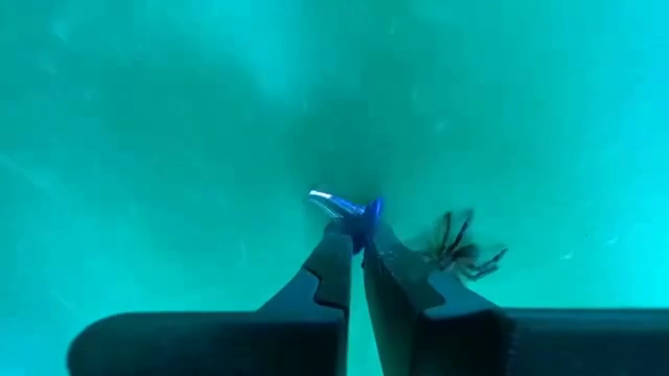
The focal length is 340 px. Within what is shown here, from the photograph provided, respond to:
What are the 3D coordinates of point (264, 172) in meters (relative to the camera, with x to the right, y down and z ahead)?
(-0.021, -0.005, 0.104)

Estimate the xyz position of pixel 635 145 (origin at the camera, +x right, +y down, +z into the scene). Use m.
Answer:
(0.086, -0.012, 0.096)

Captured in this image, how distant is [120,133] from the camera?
100 millimetres

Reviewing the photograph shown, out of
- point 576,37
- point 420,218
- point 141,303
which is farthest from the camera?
point 141,303

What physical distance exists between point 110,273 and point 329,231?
8.4 cm

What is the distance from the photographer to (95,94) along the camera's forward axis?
0.311 feet

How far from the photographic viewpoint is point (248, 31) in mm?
87

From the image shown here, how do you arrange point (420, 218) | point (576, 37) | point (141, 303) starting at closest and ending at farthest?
point (576, 37), point (420, 218), point (141, 303)

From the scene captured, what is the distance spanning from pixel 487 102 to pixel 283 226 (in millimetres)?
71

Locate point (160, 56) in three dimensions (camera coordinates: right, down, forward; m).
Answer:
(-0.046, -0.035, 0.090)

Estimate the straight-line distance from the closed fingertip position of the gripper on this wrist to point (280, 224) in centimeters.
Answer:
2.9

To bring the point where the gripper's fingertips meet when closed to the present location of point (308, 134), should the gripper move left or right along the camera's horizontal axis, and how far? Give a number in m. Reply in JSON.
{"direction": "left", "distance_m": 0.018}

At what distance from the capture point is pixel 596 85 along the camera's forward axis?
0.09 m

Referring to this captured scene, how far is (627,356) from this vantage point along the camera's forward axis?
3.5 centimetres

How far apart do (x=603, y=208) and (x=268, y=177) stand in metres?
0.10

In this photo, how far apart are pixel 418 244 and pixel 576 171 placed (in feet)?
0.17

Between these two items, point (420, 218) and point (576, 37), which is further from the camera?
point (420, 218)

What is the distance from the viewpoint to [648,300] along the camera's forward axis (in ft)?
0.39

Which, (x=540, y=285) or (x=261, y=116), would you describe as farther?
(x=540, y=285)

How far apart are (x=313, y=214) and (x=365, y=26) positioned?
0.06 m

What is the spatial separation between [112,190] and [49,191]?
0.070ft

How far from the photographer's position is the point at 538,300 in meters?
0.12

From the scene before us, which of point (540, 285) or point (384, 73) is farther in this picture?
point (540, 285)

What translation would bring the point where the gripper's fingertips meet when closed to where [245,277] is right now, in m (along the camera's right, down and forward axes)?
(-0.043, 0.014, 0.013)

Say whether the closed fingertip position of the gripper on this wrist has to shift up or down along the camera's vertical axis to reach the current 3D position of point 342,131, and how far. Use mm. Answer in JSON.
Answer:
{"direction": "up", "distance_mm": 35}

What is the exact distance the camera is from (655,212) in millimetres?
104

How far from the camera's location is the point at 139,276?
0.406ft
